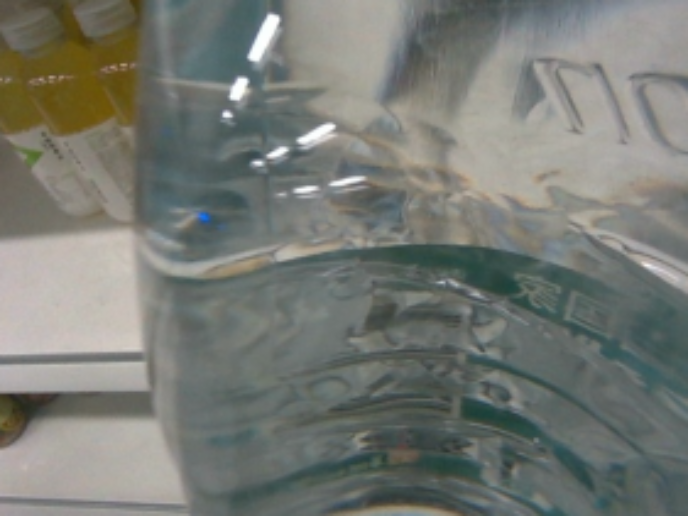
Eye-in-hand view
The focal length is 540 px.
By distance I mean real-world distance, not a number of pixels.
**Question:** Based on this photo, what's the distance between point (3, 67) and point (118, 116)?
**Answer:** approx. 0.107m

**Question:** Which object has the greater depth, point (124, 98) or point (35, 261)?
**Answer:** point (35, 261)

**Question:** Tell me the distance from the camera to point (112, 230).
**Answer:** approx. 0.517m

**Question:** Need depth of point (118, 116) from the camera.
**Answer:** approx. 0.435m

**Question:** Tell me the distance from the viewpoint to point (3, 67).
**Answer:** approx. 0.450m

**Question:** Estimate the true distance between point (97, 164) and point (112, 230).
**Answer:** approx. 0.076m

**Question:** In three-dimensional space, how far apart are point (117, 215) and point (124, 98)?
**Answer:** approx. 0.125m

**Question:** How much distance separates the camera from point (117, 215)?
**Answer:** approx. 0.503m

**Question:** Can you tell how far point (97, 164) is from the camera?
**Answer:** approx. 0.462m

